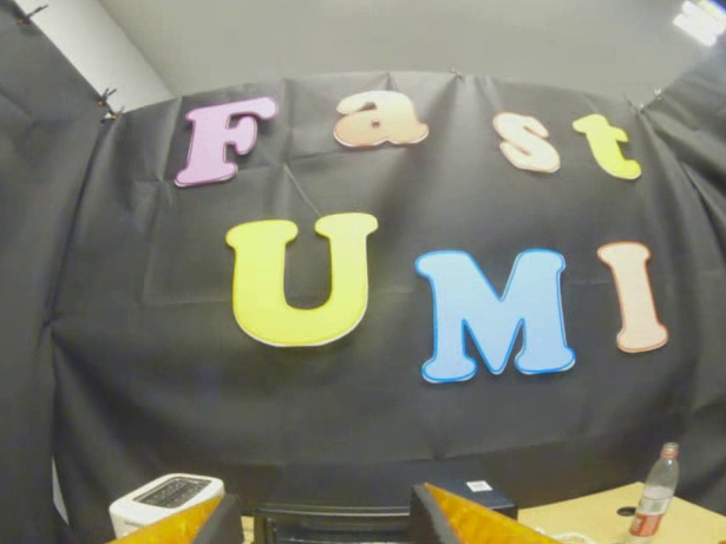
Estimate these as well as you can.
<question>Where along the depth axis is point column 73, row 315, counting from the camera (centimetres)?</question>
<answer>78 cm.</answer>
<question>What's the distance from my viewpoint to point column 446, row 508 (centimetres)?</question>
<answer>11 cm.</answer>
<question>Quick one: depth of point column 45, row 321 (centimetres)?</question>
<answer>72 cm.</answer>
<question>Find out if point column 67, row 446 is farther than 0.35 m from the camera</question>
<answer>Yes.</answer>
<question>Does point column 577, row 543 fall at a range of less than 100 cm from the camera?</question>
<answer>Yes.</answer>
